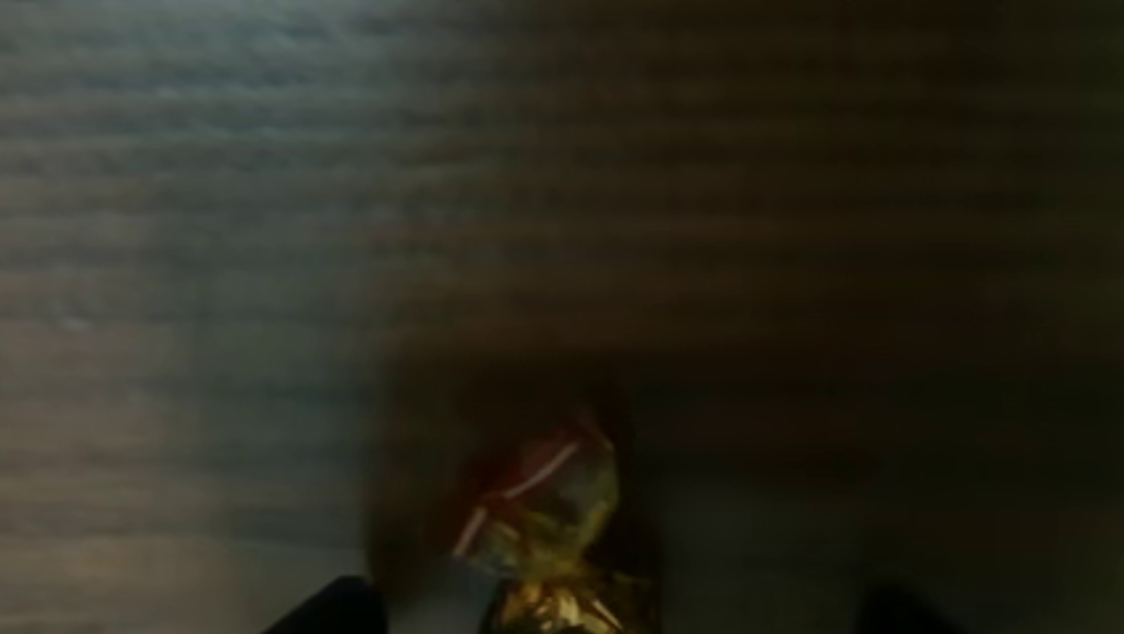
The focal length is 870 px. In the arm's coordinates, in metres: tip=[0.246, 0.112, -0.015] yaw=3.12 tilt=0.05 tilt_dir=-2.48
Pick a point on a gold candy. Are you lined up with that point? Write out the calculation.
Gold candy: pixel (558, 624)
Spot straight below the gripper: (634, 585)
Offset right in the image ~ -0.008 m
Offset up in the image ~ 0.006 m (as if seen from straight overhead; perspective puts the point's pixel below the landing spot)
Image right, in the arm's axes = (cos(yaw), sin(yaw)) = (cos(3.12), sin(3.12)) = (-1.000, 0.022)
Image up, in the arm's axes = (-sin(yaw), cos(yaw)) = (-0.022, -1.000)
Move = offset right * image right + offset up * image up = -0.008 * (-1.000, 0.022) + 0.006 * (-0.022, -1.000) = (0.008, -0.006) m
Target = tip + move = (0.246, 0.112) + (0.008, -0.006) = (0.254, 0.106) m
Length of the move = sqrt(0.008**2 + (-0.006)**2) = 0.010 m
Lined up (within 0.02 m)? 0.010 < 0.02, so yes
